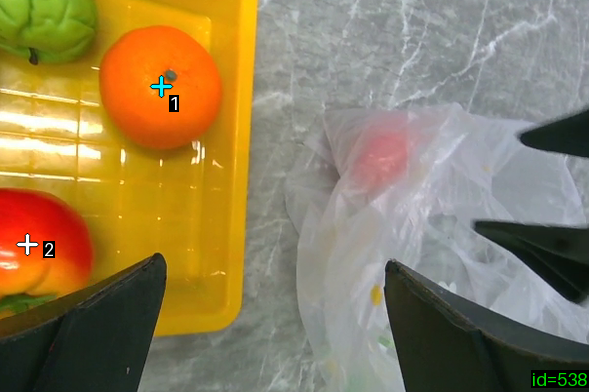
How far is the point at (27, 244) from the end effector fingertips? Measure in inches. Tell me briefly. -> 5.3 in away.
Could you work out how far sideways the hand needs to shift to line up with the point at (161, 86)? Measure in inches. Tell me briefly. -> My estimate is 2.8 in to the left.
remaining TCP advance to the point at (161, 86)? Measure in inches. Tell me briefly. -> 4.7 in in the pointing direction.
